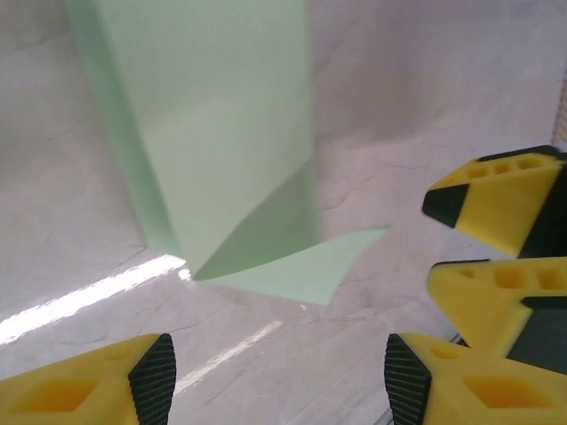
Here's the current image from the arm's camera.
How far away from the viewer does the surface at (338, 198) sit?
I'd say 237 millimetres.

I'm trying to figure out how much farther back the surface at (151, 290) is than the surface at (67, 134). Any idea?
Just about 38 millimetres.

Give the 3D distance separating the surface at (338, 198) and the surface at (67, 134).
About 152 millimetres apart.

Camera distance of the surface at (315, 291)?
The surface at (315, 291) sits about 246 millimetres away.

